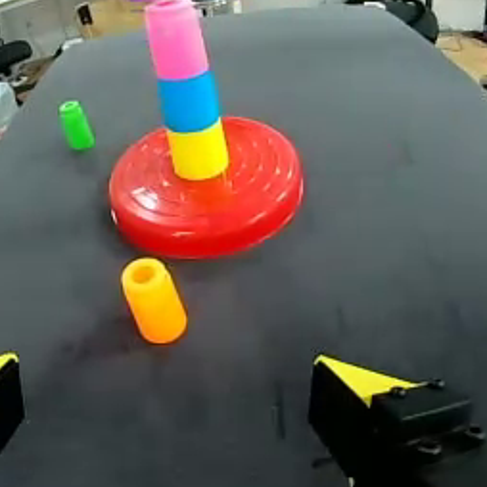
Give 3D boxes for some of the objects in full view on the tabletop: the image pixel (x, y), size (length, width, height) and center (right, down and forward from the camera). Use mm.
orange plastic cup: [154, 301]; [29, 27, 55]; [-53, 39, 247] mm

